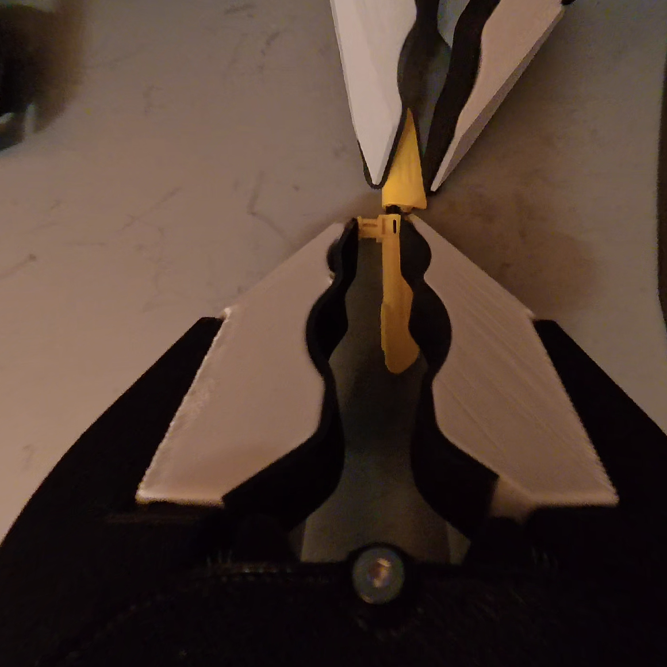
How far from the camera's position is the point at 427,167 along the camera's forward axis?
0.480ft

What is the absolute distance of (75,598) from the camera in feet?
0.201

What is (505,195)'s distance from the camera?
15.4 cm

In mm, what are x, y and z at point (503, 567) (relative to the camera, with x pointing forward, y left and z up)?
(54, -20, -26)

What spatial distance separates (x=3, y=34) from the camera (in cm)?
15.8

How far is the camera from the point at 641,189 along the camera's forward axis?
0.155 metres

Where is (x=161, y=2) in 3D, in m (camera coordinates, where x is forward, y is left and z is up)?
(0.161, 0.060, 0.118)

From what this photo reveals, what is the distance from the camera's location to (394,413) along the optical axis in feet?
0.475

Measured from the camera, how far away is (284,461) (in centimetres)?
7.2

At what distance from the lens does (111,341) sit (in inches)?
5.77

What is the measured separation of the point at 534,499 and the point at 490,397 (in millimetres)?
19

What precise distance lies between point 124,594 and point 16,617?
0.036ft

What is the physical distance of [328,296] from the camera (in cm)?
10.3

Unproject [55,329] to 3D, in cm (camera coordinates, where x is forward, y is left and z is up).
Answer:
(14.7, 8.0, 0.3)
